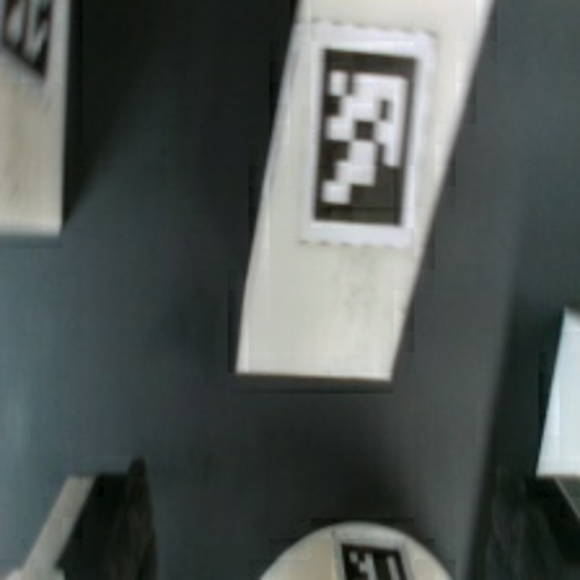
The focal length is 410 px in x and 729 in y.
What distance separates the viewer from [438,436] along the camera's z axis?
13.9 cm

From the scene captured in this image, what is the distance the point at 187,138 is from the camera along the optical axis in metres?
0.12

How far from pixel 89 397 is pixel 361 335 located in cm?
8.9

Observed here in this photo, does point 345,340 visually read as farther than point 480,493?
No

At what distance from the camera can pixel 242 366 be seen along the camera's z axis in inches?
3.65

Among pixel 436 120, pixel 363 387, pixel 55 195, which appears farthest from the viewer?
pixel 363 387

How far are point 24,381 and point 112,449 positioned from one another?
0.094ft

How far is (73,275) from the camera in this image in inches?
4.82

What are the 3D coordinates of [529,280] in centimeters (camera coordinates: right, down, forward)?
(7.5, -0.1, 13.1)

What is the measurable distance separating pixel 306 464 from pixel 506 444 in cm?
6.9

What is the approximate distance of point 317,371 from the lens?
94 millimetres

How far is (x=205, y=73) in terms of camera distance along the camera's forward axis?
0.12m

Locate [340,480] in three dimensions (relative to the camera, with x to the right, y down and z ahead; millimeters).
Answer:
(16, 37, 140)

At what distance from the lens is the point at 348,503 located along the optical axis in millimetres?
142

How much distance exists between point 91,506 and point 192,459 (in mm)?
63

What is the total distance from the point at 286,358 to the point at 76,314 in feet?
0.23

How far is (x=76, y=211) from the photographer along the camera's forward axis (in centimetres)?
11.9

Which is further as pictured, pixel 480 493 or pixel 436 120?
pixel 480 493

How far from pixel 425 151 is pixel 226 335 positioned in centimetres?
6.9

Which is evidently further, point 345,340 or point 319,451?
point 319,451

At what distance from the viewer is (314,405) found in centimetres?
13.4

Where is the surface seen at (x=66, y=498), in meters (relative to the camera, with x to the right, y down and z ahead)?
(-0.041, 0.021, 0.074)

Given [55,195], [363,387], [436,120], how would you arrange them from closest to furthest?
1. [436,120]
2. [55,195]
3. [363,387]
